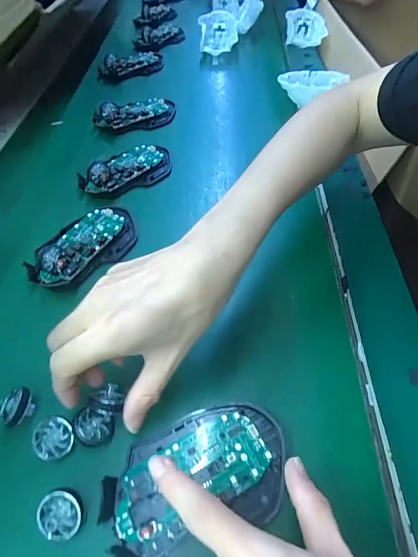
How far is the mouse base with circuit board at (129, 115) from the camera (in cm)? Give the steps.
Endpoints: (92, 119), (175, 111)
True span ≈ 11.9 cm
Span in pixels = √((175 − 92)² + (119 − 111)²) = 83 px
Focal length ≈ 350 px
Distance = focal length × true span / span in pixels = 350 × 11.9 / 83 = 50.2 cm
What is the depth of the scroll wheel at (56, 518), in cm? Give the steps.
Endpoints: (59, 489), (59, 541)
True span ≈ 3.0 cm
Span in pixels = 541 − 489 = 52 px
Distance = focal length × true span / span in pixels = 350 × 3.0 / 52 = 20.2 cm
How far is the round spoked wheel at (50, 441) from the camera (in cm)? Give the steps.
Endpoints: (53, 416), (53, 461)
True span ≈ 3.0 cm
Span in pixels = 461 − 416 = 45 px
Distance = focal length × true span / span in pixels = 350 × 3.0 / 45 = 23.3 cm
